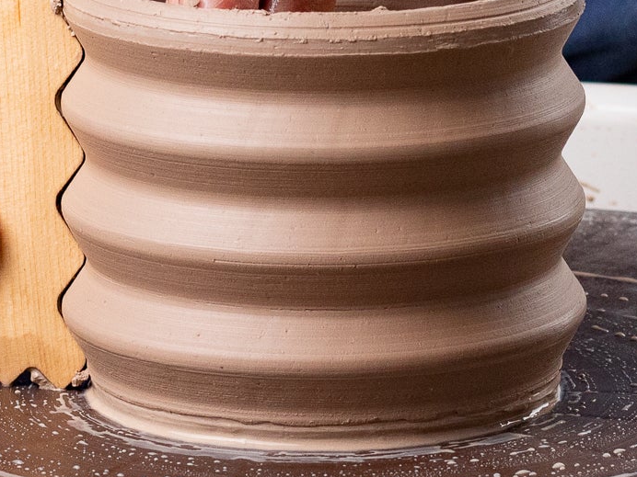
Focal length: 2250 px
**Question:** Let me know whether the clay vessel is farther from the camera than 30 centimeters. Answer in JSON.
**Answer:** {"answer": true}

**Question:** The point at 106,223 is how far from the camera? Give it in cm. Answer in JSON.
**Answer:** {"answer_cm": 47}

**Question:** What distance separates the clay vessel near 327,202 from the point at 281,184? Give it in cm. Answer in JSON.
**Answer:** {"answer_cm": 1}

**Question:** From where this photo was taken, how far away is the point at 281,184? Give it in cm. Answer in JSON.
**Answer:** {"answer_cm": 45}

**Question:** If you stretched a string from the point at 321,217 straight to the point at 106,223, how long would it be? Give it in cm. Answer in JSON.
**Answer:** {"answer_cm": 5}

